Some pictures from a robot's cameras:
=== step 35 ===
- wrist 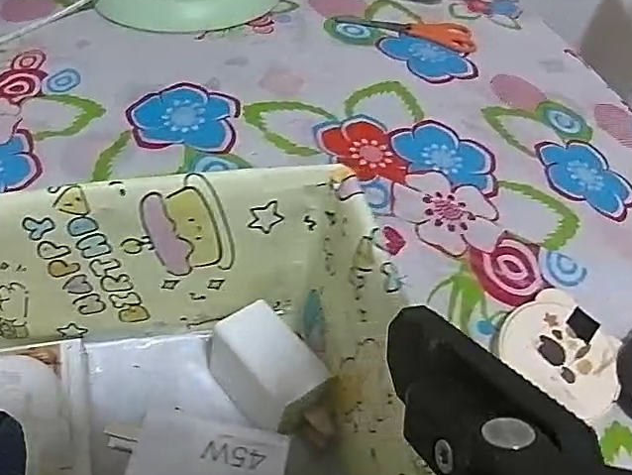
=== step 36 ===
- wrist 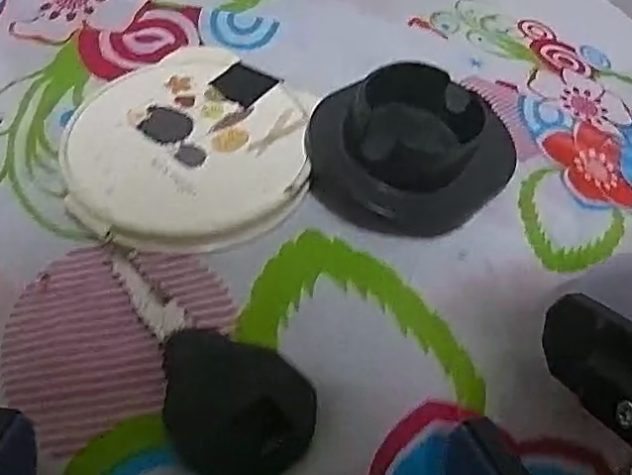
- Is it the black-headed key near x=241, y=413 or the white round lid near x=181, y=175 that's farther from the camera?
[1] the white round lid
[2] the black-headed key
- [1]
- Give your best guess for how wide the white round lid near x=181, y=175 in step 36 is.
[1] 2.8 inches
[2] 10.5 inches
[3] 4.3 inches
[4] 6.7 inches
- [1]
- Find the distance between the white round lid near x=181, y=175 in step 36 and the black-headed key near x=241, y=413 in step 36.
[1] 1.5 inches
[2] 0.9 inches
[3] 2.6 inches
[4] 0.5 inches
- [3]
